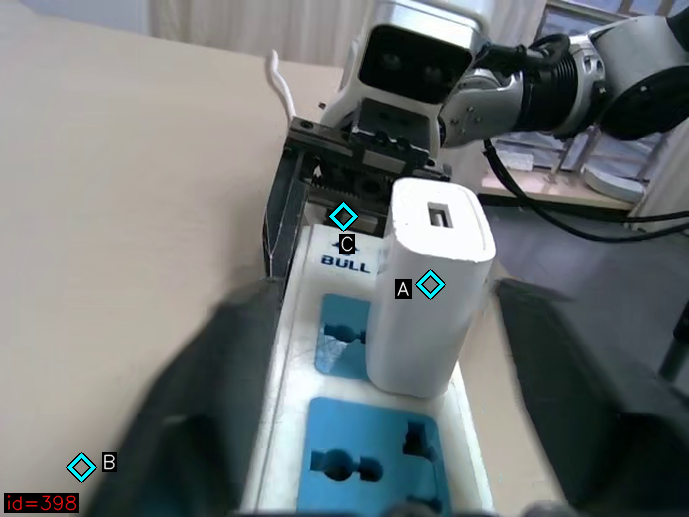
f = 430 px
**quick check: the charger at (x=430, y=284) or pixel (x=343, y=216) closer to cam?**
The charger at (x=430, y=284).

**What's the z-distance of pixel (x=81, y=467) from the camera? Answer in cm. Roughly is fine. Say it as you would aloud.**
Thirteen centimetres.

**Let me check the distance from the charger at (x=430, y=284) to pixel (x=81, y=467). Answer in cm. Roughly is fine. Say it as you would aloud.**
Twelve centimetres.

